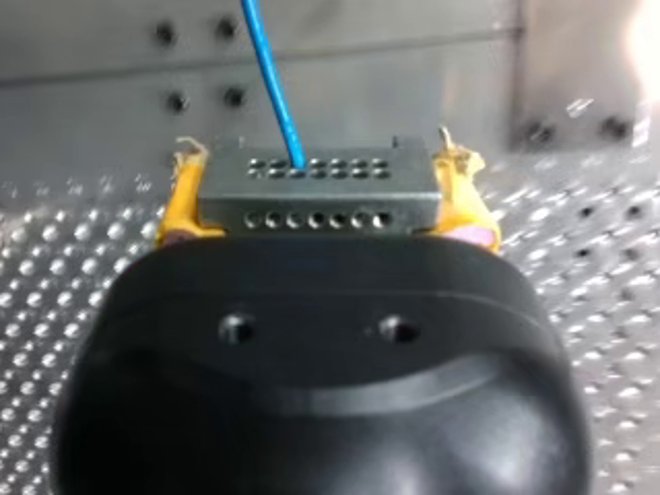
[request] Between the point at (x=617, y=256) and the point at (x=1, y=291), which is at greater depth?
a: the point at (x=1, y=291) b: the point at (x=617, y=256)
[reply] a
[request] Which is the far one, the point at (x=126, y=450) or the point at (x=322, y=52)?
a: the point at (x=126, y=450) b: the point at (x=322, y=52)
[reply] b
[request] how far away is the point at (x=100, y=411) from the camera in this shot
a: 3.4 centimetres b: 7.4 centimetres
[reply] b
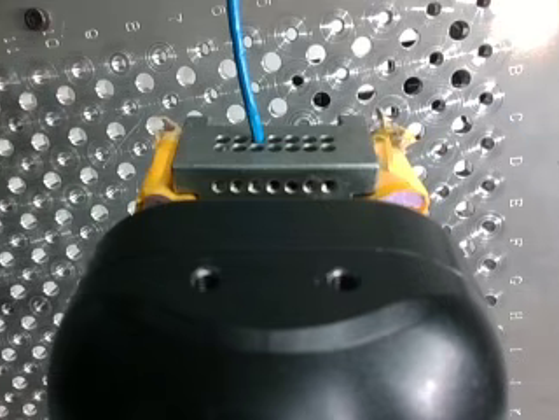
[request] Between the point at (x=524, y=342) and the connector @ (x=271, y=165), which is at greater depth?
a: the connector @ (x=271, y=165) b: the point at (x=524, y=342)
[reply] b
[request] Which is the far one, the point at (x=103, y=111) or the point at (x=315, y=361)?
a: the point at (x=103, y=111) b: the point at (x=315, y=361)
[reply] a
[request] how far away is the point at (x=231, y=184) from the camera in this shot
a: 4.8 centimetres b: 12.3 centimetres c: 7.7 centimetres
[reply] b
